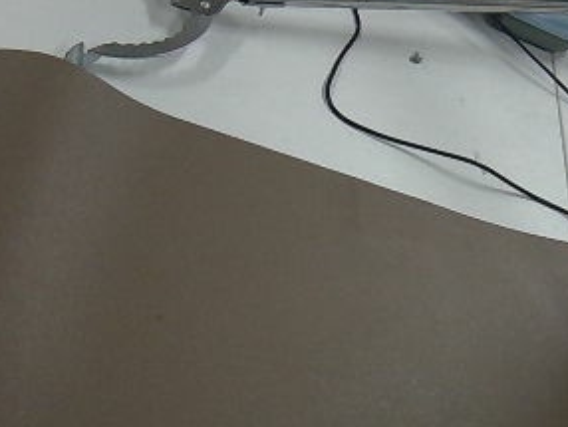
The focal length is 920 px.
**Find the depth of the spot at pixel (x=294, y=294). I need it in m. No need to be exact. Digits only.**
0.41

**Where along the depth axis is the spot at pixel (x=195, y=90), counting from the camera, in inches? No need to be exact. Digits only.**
25

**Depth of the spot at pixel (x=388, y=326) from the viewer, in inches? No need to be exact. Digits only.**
16

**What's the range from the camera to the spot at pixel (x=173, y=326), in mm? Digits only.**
375

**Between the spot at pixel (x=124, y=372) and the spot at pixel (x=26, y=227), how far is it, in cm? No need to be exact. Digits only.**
8

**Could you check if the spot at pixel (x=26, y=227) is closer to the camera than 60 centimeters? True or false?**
true

